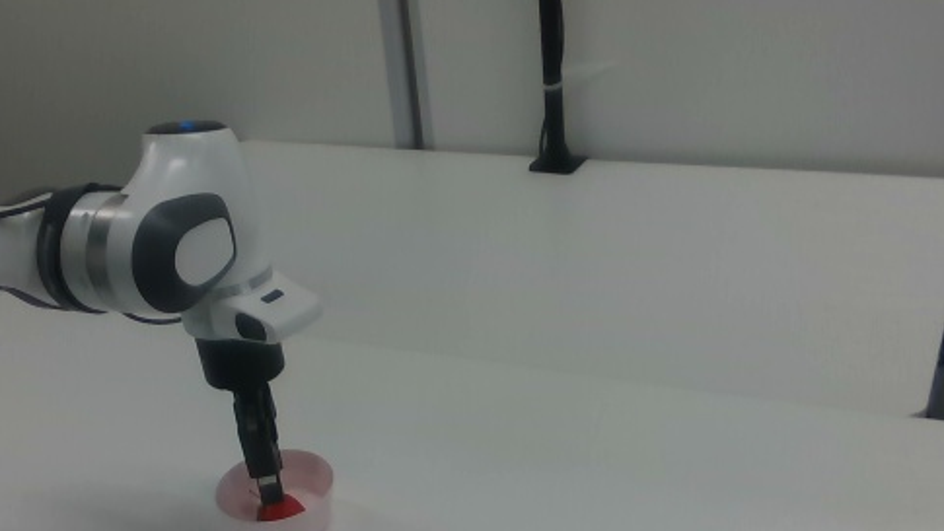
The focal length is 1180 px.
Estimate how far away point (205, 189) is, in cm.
94.9
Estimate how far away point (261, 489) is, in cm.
110.3
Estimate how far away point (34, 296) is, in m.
0.969
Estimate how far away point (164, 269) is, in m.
0.903
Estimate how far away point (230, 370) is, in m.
1.042
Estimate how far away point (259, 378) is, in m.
1.051
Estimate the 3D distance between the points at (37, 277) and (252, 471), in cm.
25.5
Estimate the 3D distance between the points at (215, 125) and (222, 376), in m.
0.219
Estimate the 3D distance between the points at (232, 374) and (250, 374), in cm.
1.5
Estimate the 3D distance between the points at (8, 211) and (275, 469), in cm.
31.9
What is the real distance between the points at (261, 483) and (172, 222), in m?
0.287
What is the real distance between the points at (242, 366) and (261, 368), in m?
0.018
